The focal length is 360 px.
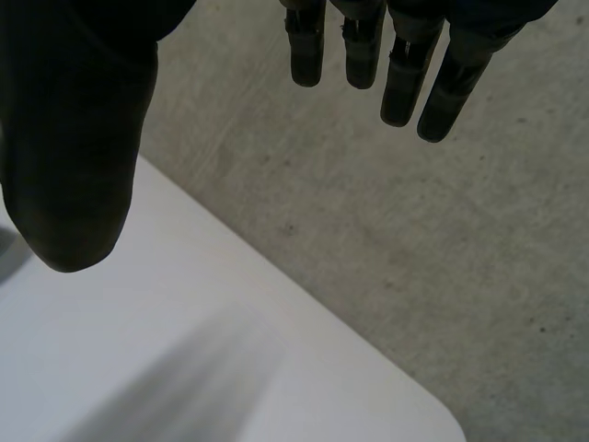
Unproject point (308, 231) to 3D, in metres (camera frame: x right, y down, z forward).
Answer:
(0.032, 0.025, 0.666)

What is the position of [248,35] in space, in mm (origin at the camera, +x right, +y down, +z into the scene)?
(-78, -328, 648)

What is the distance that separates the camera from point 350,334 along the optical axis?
0.646 meters

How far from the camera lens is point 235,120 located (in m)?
0.676

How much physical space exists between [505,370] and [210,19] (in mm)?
810

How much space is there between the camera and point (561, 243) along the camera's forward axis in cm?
56.2

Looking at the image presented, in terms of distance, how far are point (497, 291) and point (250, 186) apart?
18.25 inches

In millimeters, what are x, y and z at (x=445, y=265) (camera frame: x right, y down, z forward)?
(262, 81, 613)

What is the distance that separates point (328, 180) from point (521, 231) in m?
0.323

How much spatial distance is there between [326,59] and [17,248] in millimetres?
519

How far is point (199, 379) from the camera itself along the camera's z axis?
0.390 metres

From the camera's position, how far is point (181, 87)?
69.5 cm

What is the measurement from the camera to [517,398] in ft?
2.006

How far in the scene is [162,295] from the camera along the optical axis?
457 millimetres

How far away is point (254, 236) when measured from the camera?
0.694 meters

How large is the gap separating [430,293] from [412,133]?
275mm

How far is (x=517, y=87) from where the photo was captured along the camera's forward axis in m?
0.548

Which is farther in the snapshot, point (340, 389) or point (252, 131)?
point (252, 131)

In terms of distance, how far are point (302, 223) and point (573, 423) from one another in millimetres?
558
